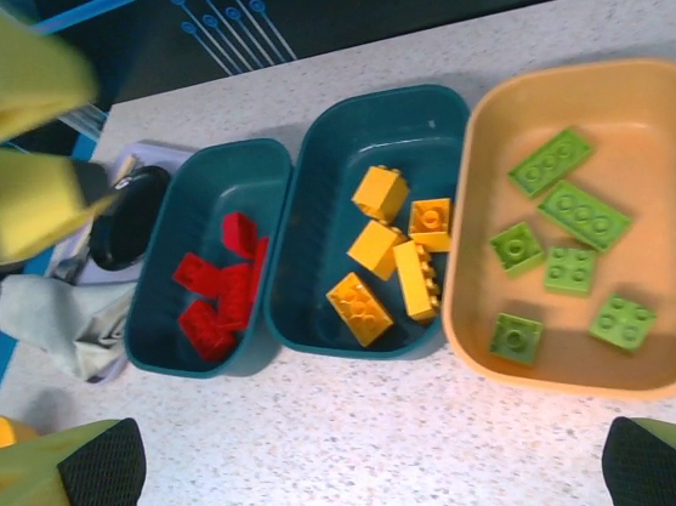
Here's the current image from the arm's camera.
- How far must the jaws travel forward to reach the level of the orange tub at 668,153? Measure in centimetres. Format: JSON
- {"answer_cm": 29.9}
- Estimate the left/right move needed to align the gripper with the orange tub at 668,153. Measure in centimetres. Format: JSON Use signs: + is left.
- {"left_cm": -23.1}
